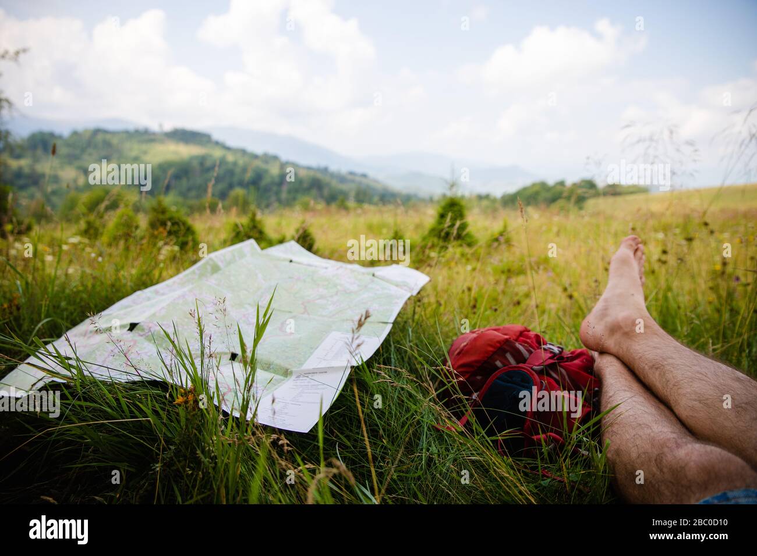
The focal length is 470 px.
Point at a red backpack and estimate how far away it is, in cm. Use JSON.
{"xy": [521, 385], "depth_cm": 107.9}
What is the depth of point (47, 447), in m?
1.019
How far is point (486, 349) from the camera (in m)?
1.180
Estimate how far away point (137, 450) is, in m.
0.962
